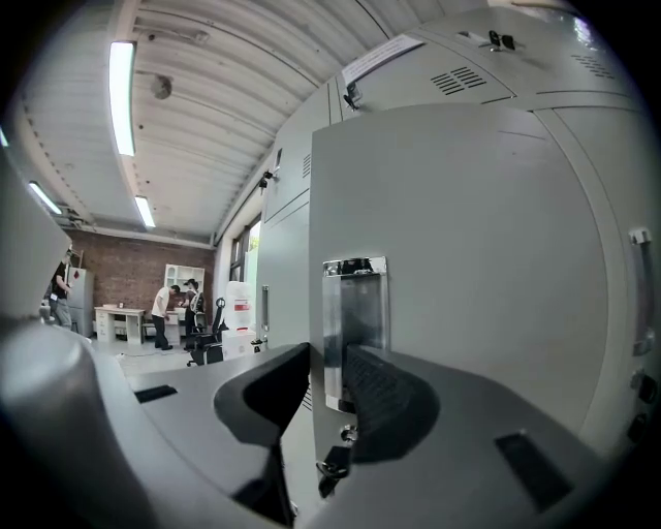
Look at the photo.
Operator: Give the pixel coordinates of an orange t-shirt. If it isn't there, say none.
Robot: none
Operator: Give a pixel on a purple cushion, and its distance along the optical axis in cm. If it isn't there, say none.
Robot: none
